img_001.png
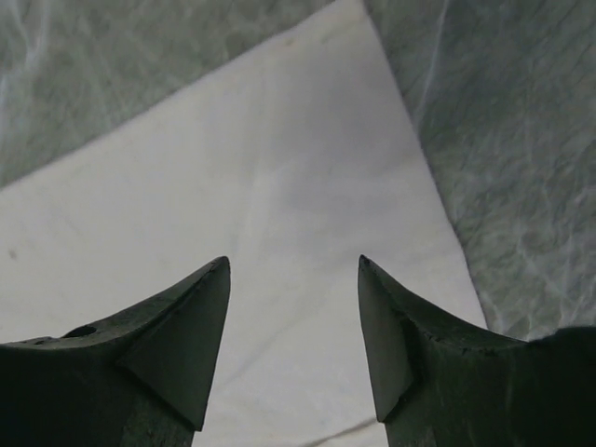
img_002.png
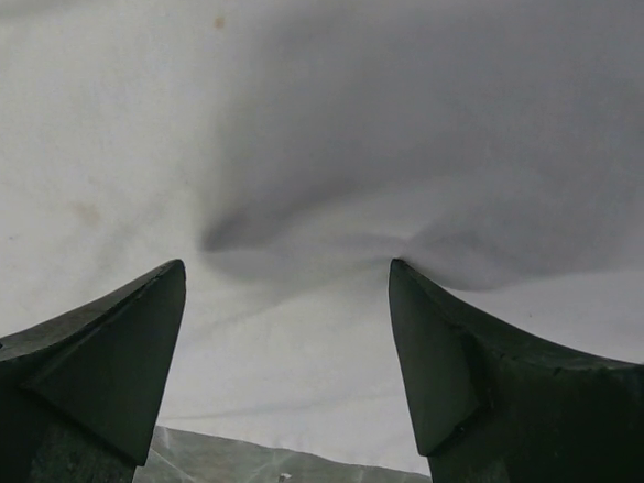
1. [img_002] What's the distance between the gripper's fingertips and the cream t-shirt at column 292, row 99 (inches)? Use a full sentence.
The cream t-shirt at column 292, row 99 is located 2.3 inches from the end effector's fingertips.
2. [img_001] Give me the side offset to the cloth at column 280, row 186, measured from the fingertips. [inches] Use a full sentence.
The left/right displacement of the cloth at column 280, row 186 relative to the tool tip is 0.3 inches left.
